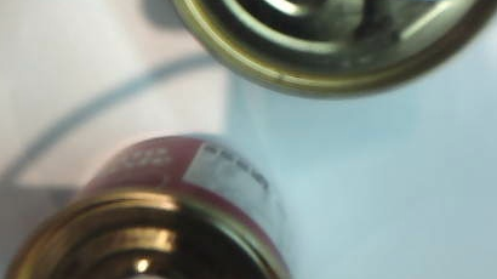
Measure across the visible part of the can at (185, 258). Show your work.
Physical size ≈ 4.7 cm
Endpoints: (16, 258), (283, 258)
Apparent size = 283 - 16 = 267 px
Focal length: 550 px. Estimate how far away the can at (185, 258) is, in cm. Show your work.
Depth = focal length × physical size / apparent size = 550 × 4.7 / 267 = 9.7 cm
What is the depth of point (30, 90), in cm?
13.4
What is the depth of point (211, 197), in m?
0.10
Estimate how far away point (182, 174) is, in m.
0.10
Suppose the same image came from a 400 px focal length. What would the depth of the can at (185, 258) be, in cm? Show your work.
Depth = focal length × physical size / apparent size = 400 × 4.7 / 267 = 7.0 cm
